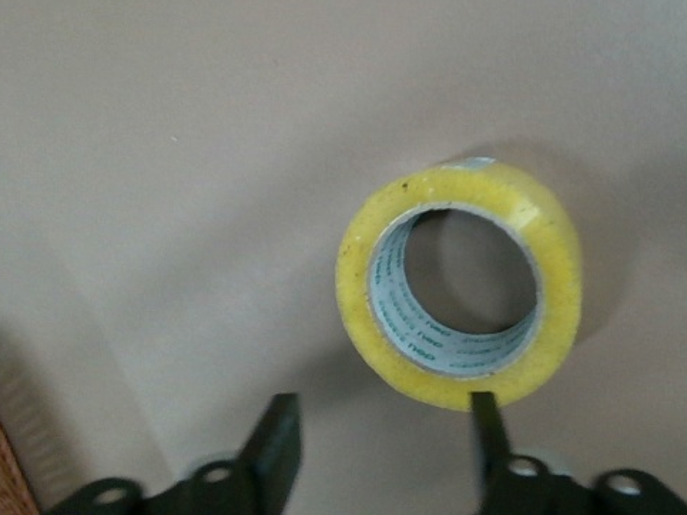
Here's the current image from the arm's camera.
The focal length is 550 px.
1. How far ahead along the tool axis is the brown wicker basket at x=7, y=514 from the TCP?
197 mm
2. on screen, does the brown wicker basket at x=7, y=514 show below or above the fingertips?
Below
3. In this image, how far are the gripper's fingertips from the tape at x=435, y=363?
80 mm
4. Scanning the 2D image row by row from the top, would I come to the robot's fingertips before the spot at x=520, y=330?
No
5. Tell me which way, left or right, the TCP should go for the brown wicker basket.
Left
